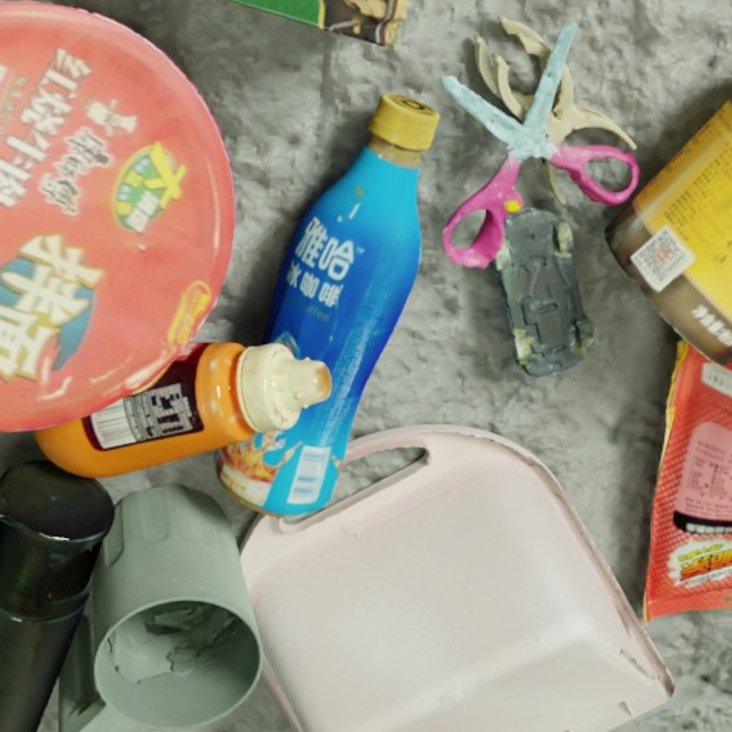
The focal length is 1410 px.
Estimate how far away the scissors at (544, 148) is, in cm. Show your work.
Edge pixels: (442, 245), (634, 157)
Actual size parallel to the image plane ≈ 10.2 cm
Size in pixels = √((634 - 442)² + (245 - 157)²) = 211 px
Depth = focal length · actual size / size in pixels = 1410 · 10.2 / 211 = 68.2 cm
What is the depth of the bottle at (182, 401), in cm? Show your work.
Edge pixels: (39, 446), (326, 366)
Actual size parallel to the image plane ≈ 14.3 cm
Size in pixels = √((326 - 39)² + (446 - 366)²) = 298 px
Depth = focal length · actual size / size in pixels = 1410 · 14.3 / 298 = 67.7 cm
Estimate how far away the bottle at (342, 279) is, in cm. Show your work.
Edge pixels: (417, 99), (259, 512)
Actual size parallel to the image plane ≈ 21.9 cm
Size in pixels = √((417 - 259)² + (512 - 99)²) = 442 px
Depth = focal length · actual size / size in pixels = 1410 · 21.9 / 442 = 69.9 cm
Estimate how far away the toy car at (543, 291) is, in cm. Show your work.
Edge pixels: (526, 207), (560, 371)
Actual size parallel to the image plane ≈ 8.7 cm
Size in pixels = √((560 - 526)² + (371 - 207)²) = 167 px
Depth = focal length · actual size / size in pixels = 1410 · 8.7 / 167 = 73.5 cm
